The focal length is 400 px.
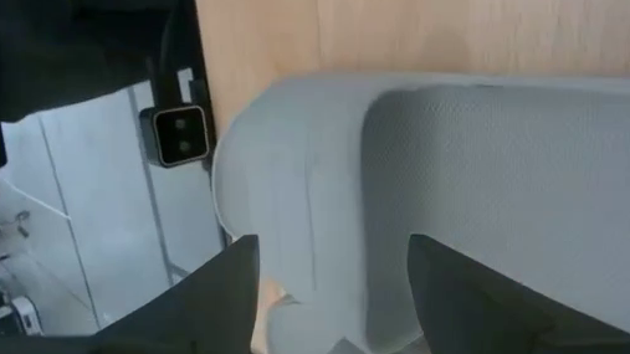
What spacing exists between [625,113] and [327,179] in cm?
9.6

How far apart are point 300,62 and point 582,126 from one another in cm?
17.1

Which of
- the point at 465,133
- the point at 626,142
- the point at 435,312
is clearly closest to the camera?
the point at 435,312

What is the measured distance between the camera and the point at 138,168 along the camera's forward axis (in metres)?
2.254

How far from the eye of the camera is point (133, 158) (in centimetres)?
225.4

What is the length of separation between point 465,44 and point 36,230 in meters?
4.877

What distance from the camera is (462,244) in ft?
0.524

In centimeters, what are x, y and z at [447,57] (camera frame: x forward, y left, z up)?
(15.8, -5.1, 4.6)

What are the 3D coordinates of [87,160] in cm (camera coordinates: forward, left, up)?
(270.5, 155.7, 11.1)

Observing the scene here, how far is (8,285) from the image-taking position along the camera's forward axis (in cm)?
507.4

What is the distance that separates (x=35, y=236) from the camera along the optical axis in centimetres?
410.9

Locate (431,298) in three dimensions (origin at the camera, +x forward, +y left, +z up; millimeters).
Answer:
(92, -26, -28)

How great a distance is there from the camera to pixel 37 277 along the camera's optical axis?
451.6 cm

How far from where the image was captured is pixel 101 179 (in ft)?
8.644

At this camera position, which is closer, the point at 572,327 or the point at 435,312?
the point at 572,327

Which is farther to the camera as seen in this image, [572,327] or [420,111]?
[420,111]

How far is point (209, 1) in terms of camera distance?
0.991ft

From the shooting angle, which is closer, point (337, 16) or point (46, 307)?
point (337, 16)

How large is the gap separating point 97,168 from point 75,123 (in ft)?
1.147

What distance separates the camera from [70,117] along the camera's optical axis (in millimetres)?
2697

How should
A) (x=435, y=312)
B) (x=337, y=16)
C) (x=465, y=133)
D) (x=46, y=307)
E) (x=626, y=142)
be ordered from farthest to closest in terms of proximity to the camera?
(x=46, y=307), (x=337, y=16), (x=465, y=133), (x=626, y=142), (x=435, y=312)

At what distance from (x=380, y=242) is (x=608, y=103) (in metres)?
0.084

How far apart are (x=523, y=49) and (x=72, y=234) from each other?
3849mm
